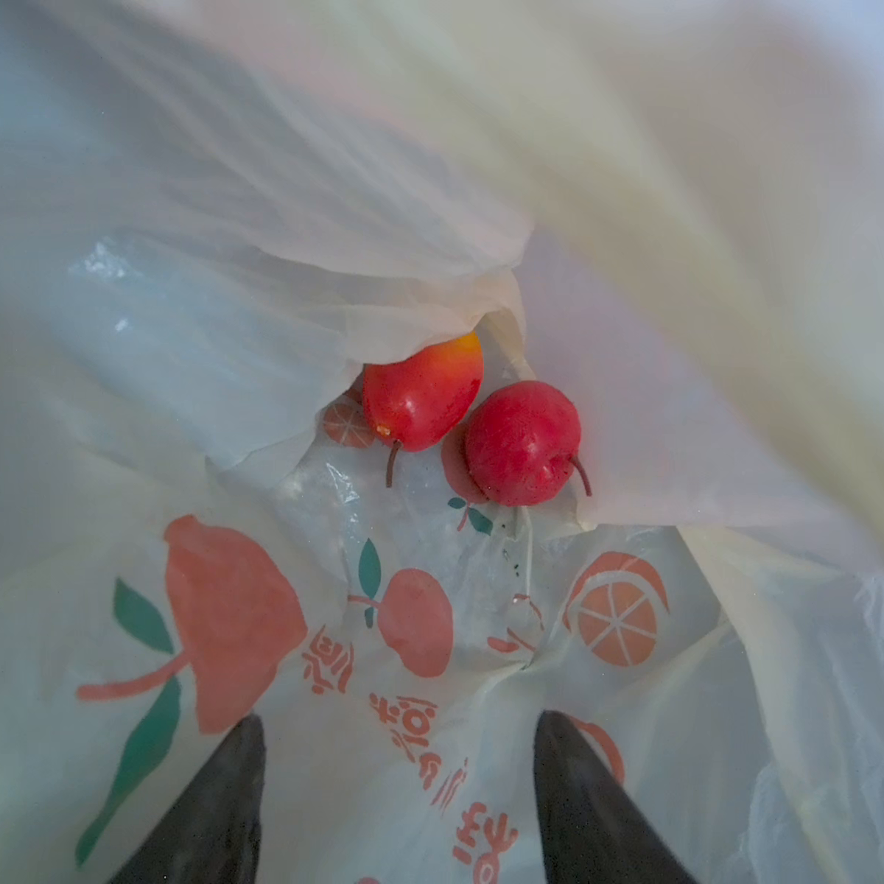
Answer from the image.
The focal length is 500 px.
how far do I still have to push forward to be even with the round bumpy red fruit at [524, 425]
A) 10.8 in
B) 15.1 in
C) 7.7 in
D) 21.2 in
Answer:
C) 7.7 in
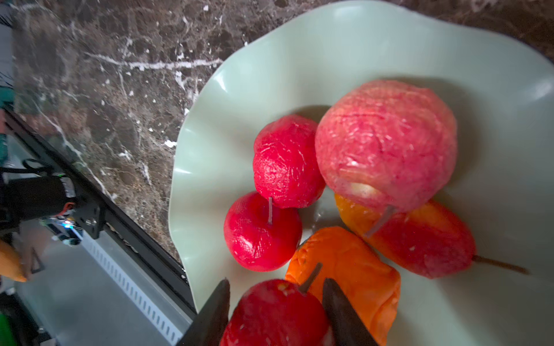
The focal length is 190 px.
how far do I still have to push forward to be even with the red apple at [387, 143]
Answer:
0.3 in.
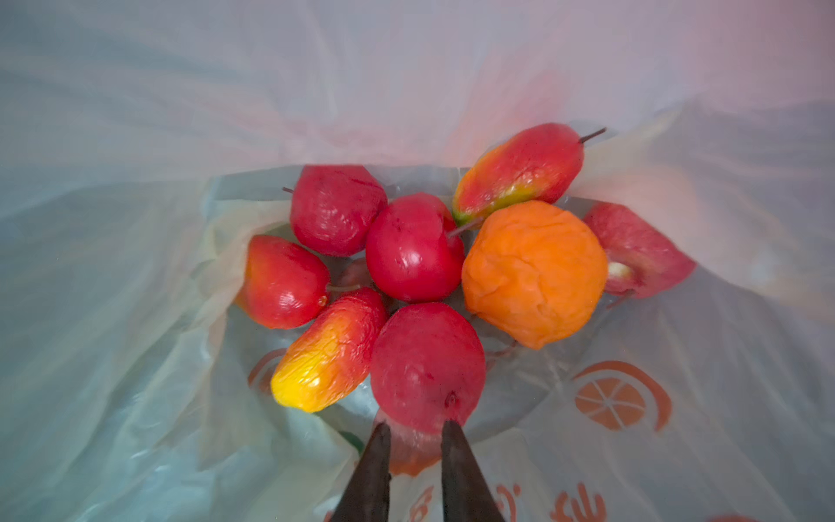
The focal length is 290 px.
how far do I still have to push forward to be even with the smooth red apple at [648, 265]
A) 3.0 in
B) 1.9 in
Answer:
A) 3.0 in
